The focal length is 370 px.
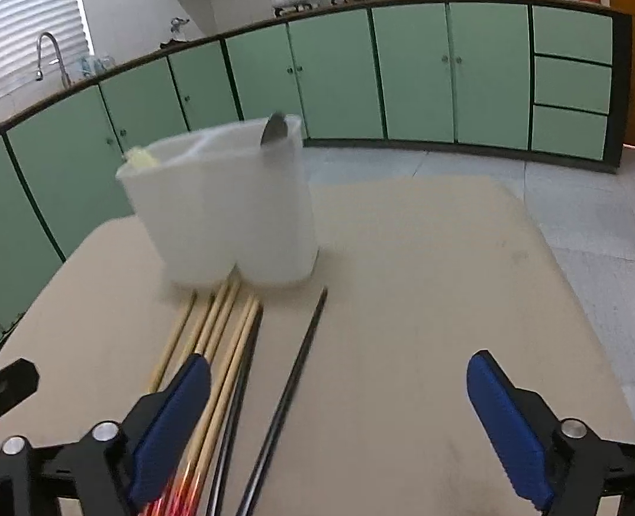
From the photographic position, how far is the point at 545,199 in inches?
47.89

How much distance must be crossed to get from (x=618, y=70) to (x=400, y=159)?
116.8 centimetres

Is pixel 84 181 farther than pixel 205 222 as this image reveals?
Yes

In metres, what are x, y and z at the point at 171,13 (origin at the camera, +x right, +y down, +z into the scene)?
(-1.071, -1.733, 2.018)

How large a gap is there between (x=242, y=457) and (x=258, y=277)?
0.15 metres

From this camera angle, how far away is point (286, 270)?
0.29 m

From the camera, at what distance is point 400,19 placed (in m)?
1.37

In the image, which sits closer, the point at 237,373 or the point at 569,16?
the point at 237,373

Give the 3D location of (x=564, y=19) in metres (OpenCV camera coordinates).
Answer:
(0.999, -0.989, 0.993)

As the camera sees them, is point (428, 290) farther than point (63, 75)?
No

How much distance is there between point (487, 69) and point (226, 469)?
5.551ft

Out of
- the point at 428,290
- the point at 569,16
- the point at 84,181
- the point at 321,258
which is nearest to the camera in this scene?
the point at 428,290

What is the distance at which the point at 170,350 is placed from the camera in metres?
0.26

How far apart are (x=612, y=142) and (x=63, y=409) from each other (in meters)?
1.93

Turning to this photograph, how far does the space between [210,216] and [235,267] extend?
6.9 cm

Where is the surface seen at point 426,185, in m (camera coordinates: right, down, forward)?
(0.123, -0.082, 0.393)

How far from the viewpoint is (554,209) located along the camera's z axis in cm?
115.5

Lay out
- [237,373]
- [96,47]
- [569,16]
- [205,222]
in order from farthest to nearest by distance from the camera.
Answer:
[96,47] → [569,16] → [205,222] → [237,373]

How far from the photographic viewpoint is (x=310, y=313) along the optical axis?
0.27 metres

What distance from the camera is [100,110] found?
131.9 cm

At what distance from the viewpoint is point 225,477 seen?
6.89 inches

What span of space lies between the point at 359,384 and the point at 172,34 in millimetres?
2669

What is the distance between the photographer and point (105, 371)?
0.26m
